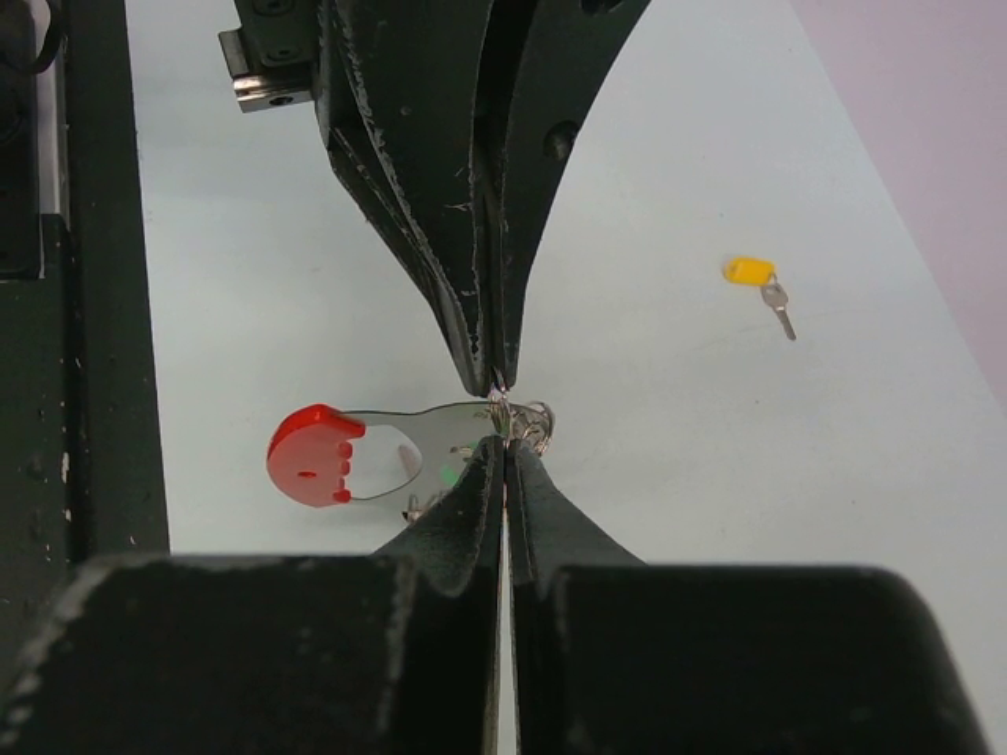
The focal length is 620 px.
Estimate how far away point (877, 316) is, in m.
0.571
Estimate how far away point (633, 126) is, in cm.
55.4
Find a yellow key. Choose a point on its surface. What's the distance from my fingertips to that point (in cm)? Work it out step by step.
Where the fingertips would meet: pixel (505, 451), depth ≈ 14.9 cm
Yellow key: pixel (746, 271), depth ≈ 51.7 cm
Forward = object depth - fingertip depth = 51.7 - 14.9 = 36.8 cm
Right of the fingertips ≈ 20.0 cm
Down from the fingertips ≈ -11.0 cm
Total distance = sqrt(forward^2 + right^2 + down^2) = sqrt(36.8^2 + 20.0^2 + (-11.0)^2) = 43.3 cm
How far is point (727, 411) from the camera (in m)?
0.468
